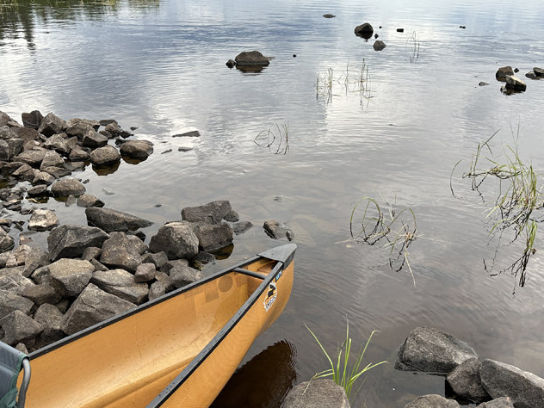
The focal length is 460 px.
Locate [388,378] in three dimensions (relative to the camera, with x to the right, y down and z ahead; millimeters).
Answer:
(1454, 2174, 5591)

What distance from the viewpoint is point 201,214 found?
9.25 meters

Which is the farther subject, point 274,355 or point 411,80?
point 411,80

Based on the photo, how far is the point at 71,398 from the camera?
16.2 ft

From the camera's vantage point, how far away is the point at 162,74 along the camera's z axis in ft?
70.0

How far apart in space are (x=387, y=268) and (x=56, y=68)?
19.6 m

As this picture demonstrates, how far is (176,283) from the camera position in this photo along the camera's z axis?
732 cm

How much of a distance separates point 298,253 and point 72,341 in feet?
14.2

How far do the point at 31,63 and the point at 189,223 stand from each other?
59.8 ft

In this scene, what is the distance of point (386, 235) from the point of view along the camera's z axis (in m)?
8.82

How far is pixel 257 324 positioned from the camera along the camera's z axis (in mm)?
5490

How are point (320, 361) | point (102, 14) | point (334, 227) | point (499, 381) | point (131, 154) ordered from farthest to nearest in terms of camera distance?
1. point (102, 14)
2. point (131, 154)
3. point (334, 227)
4. point (320, 361)
5. point (499, 381)

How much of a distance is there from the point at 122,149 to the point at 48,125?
2.41 m

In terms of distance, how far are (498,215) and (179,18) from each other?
3478cm

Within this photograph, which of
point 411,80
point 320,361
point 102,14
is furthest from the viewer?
point 102,14

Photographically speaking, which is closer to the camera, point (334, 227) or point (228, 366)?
point (228, 366)

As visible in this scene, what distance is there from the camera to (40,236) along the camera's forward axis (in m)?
8.95

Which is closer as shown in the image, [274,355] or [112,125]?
[274,355]

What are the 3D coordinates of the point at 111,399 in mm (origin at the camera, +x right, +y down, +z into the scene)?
(-1773, 2174, 5153)

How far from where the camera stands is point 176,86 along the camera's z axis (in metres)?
19.5

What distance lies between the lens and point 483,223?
914cm

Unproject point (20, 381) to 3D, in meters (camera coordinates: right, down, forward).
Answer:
(-2.35, 1.67, 4.42)

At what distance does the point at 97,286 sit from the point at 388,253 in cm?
490
